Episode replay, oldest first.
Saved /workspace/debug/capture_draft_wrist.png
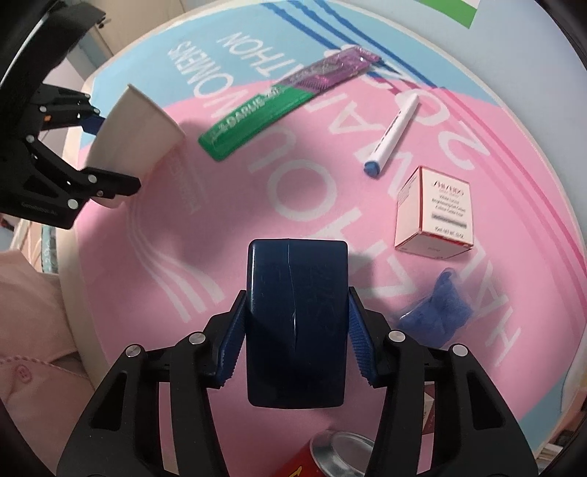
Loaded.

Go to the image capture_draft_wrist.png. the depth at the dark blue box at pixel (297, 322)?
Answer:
100mm
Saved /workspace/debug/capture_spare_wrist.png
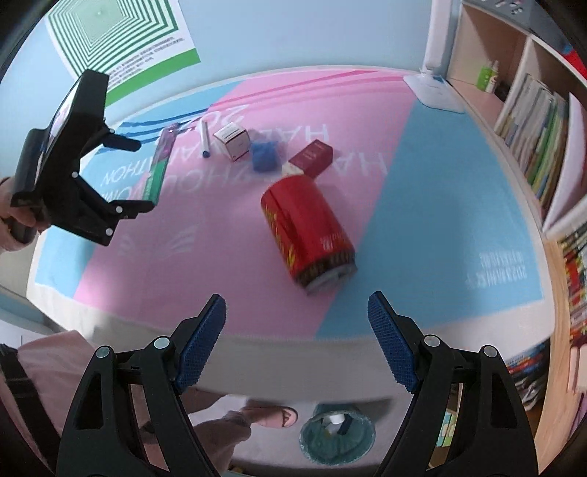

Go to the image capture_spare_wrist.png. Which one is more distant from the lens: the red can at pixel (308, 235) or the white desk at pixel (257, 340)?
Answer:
The white desk
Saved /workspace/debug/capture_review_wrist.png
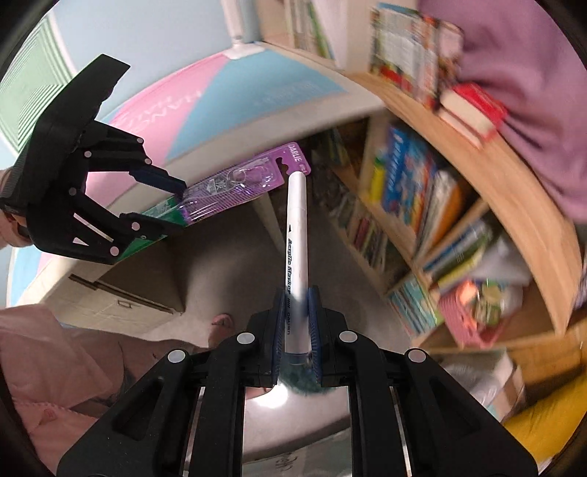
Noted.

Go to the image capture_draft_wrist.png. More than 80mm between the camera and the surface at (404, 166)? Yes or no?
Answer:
Yes
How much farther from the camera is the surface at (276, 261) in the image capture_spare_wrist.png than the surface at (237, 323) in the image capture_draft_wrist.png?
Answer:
162mm
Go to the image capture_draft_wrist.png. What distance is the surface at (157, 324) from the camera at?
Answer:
136mm
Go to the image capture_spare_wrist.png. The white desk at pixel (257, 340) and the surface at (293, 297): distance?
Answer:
60mm
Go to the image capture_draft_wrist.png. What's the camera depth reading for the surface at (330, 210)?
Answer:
152mm
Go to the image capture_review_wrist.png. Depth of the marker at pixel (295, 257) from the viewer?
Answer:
135mm
